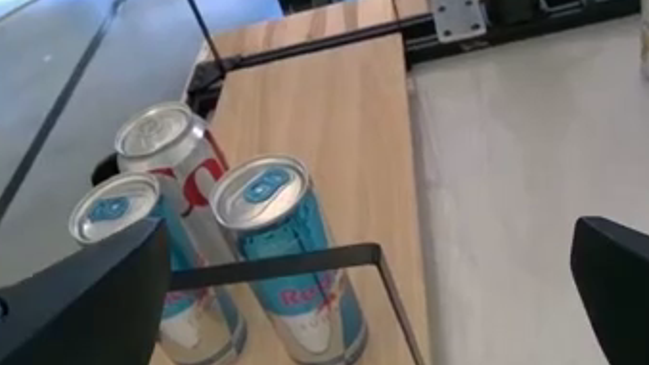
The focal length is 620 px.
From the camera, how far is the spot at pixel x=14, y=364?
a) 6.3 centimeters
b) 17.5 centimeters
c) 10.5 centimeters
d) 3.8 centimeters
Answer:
a
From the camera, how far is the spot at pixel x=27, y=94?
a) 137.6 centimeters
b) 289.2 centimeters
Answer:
b
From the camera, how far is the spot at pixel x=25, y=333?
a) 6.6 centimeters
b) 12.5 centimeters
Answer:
a
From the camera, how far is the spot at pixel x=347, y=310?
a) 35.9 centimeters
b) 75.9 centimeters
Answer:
a
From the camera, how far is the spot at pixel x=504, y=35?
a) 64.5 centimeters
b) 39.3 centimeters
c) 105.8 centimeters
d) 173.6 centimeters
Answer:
a
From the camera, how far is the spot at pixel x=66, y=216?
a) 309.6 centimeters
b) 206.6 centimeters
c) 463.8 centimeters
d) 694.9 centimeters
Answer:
b
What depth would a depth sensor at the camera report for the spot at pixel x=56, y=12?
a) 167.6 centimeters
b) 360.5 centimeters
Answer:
b
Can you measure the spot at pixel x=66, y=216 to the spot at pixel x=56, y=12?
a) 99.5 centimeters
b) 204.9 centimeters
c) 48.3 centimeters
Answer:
b
